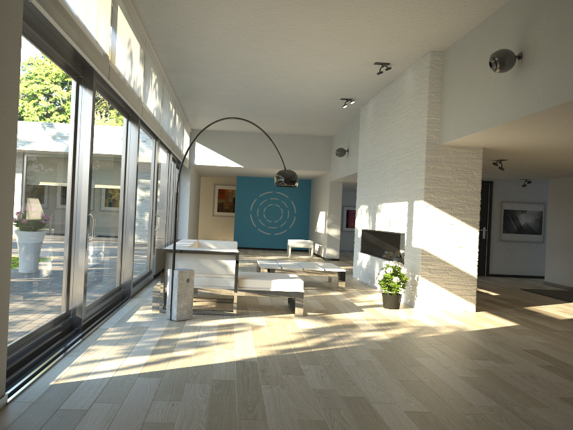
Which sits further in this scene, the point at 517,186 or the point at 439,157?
the point at 517,186

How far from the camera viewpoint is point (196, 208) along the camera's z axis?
17.3 metres

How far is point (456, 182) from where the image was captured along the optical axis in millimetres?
7086

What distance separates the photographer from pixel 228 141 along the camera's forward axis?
47.6 ft

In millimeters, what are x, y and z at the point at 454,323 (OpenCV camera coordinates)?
(1732, 1124, 6209)

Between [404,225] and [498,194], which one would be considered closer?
[404,225]

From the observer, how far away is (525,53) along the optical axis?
506 centimetres

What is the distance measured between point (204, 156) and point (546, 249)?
25.8 feet

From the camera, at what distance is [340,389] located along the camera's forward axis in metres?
3.58

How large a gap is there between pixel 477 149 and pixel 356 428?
495cm

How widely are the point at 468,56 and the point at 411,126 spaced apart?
1.50 metres

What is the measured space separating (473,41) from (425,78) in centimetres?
103

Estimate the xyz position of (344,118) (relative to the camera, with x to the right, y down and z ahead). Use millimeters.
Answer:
(1152, -1933, 11946)

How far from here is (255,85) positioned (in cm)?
927

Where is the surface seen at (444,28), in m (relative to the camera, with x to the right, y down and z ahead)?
(1.64, -1.93, 6.23)

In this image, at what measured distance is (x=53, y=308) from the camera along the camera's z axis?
178 inches

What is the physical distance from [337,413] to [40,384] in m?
1.69

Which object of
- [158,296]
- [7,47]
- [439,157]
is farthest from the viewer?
[439,157]

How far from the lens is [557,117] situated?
5009 millimetres

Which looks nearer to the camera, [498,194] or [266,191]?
[498,194]

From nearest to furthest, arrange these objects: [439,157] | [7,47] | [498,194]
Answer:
1. [7,47]
2. [439,157]
3. [498,194]

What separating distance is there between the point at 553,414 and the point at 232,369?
1.92m

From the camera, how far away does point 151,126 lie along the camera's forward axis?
7.61 metres
